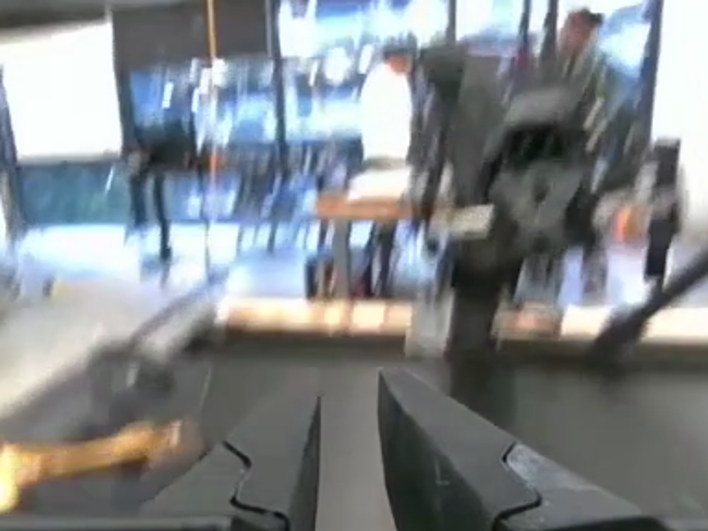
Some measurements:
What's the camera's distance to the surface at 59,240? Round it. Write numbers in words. Four hundred forty-five centimetres.
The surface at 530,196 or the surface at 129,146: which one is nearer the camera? The surface at 530,196.
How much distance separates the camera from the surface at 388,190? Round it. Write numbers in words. Two hundred sixteen centimetres.
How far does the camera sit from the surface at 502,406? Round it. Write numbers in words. Sixty-two centimetres.
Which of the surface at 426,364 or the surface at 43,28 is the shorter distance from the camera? The surface at 426,364.
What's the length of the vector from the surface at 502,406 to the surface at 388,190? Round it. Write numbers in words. One hundred fifty-nine centimetres.
